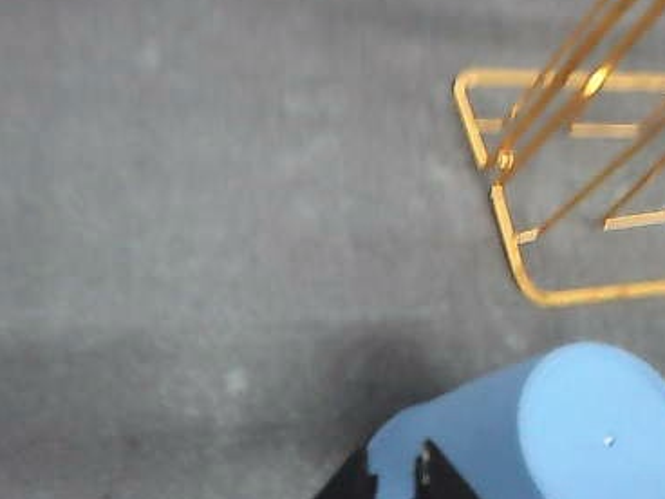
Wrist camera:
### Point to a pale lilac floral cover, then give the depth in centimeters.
I can't tell, because I don't see any pale lilac floral cover.

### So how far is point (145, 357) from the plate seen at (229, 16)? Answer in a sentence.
The camera can't see the plate from here.

### Estimate the distance from the camera to the counter seen at (67, 205). Tell me briefly.
Approximately 33.4 cm.

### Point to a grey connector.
I can't spot any grey connector.

